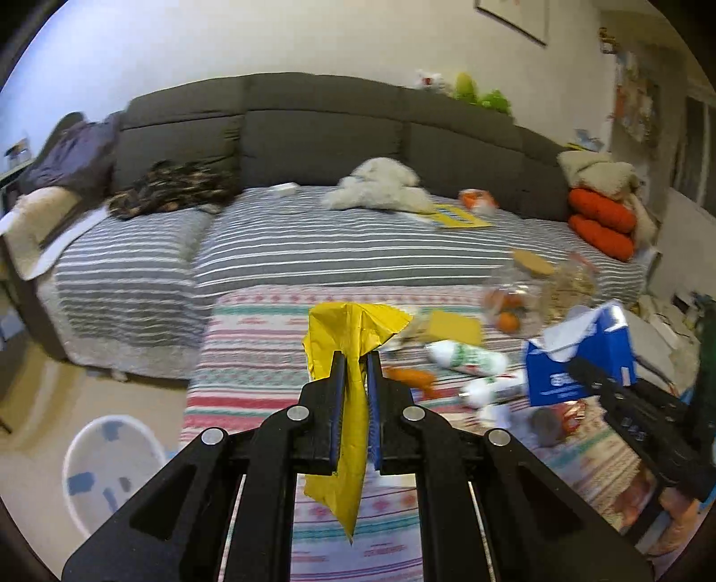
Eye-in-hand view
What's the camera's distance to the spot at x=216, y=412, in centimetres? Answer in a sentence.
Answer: In camera coordinates, the spot at x=216, y=412 has a depth of 25.8 cm.
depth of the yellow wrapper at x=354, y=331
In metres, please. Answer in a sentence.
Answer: The distance between the lens and the yellow wrapper at x=354, y=331 is 0.120 m.
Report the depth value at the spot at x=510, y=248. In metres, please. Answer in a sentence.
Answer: Looking through the camera, the spot at x=510, y=248 is about 0.602 m away.
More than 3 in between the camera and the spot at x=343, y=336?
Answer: yep
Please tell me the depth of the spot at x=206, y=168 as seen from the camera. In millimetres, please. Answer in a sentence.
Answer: Measured from the camera, the spot at x=206, y=168 is 711 mm away.
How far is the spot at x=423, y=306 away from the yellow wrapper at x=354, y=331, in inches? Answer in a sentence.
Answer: A string stretched from the spot at x=423, y=306 to the yellow wrapper at x=354, y=331 would measure 13.9 in.
